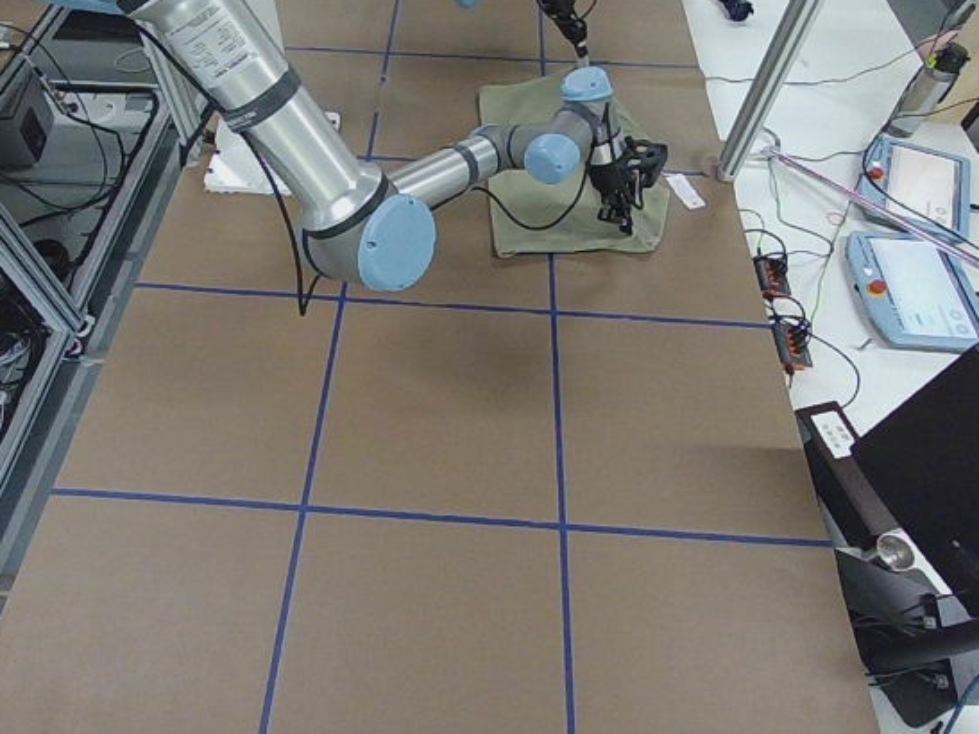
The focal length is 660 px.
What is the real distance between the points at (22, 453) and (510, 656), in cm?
163.5
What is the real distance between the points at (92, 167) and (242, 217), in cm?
144.7
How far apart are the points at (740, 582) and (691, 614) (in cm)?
9.1
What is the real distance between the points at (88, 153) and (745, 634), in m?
2.591
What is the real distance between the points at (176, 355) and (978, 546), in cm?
122.4
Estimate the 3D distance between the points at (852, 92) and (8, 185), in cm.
278.1
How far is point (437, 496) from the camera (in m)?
1.031
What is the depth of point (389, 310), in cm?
123.4
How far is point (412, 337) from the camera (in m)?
1.202
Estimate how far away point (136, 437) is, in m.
1.087
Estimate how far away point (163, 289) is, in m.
1.262
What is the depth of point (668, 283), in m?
1.280
